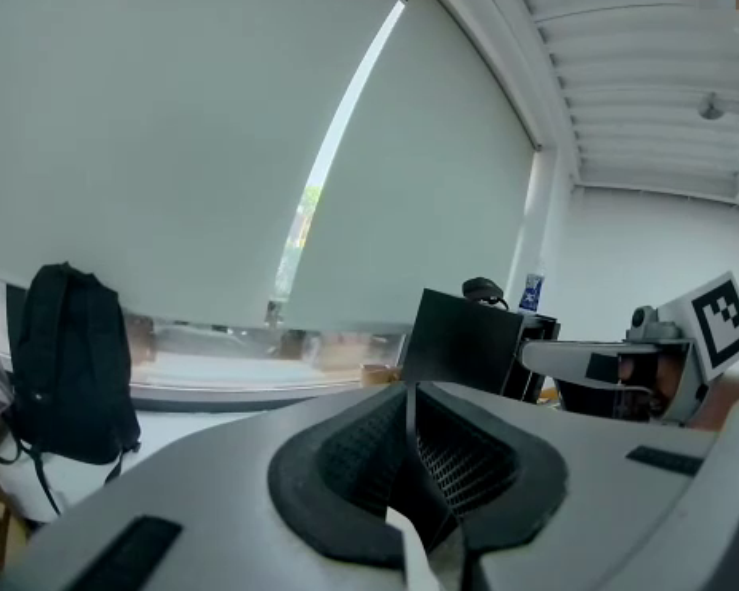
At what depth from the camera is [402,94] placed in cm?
80.8

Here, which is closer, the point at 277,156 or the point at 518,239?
the point at 277,156

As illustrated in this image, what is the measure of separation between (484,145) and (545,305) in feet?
5.875

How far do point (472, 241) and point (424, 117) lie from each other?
0.784m

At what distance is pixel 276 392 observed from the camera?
1018 millimetres

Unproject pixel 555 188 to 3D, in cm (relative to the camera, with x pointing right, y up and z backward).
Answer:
(168.7, 95.7, -166.0)

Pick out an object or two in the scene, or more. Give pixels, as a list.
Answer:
- backpack [69,359]

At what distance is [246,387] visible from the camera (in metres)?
0.973

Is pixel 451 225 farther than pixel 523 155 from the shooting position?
No

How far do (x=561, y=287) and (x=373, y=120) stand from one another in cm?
270.2

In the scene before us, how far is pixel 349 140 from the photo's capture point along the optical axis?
0.763 m

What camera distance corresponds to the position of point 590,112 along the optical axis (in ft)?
3.957

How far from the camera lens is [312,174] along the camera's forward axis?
2.445ft

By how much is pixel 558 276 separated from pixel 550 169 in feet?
4.138

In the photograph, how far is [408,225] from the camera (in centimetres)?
103.0

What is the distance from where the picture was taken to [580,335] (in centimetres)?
206.2

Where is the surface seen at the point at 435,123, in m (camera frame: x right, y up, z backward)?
(0.299, 0.832, -0.952)
